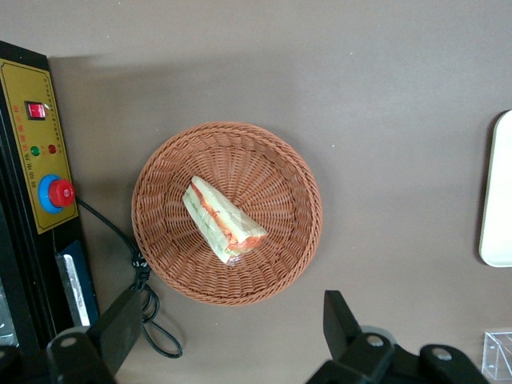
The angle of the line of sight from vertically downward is 12 deg.
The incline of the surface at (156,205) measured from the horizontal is 59 deg.
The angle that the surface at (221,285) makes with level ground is 56 deg.
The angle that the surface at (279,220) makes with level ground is 3 deg.
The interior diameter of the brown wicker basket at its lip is 10.7 inches.
